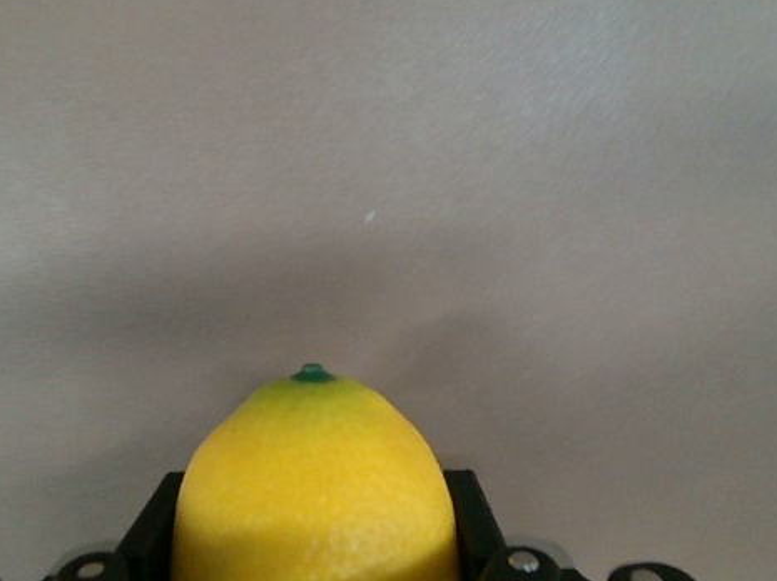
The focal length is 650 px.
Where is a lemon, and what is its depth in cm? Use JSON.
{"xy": [316, 523], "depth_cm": 11.7}
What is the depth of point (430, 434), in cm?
19.2
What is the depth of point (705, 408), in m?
0.19
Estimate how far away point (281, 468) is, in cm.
12.5
